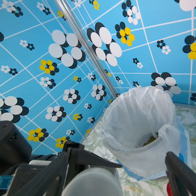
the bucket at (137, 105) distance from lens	44.8 centimetres
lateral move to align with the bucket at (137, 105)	right 9.4 centimetres
